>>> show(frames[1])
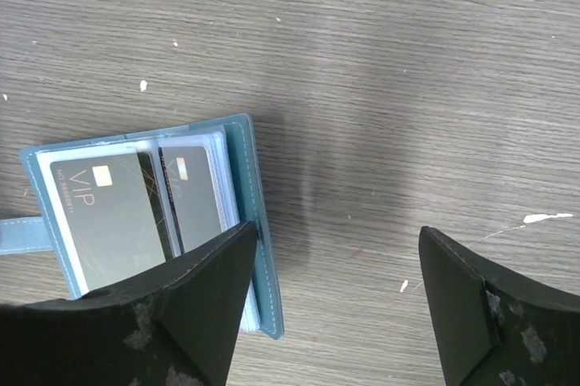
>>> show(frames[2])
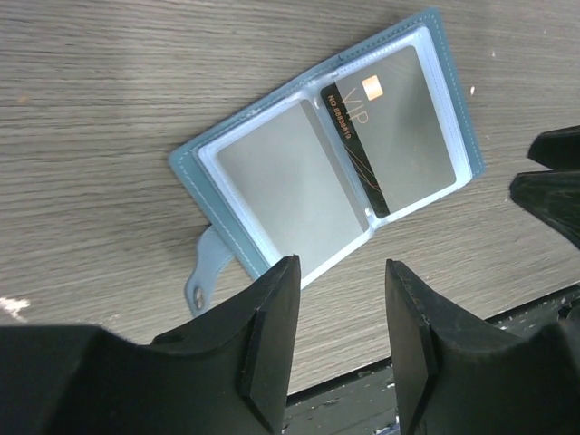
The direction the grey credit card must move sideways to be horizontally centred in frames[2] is left.
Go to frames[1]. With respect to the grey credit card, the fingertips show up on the right side of the frame.
